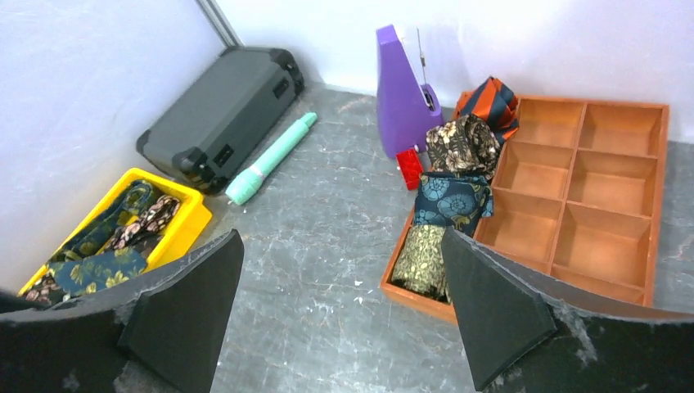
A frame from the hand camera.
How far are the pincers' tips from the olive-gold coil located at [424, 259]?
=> Approximately 0.264 m.
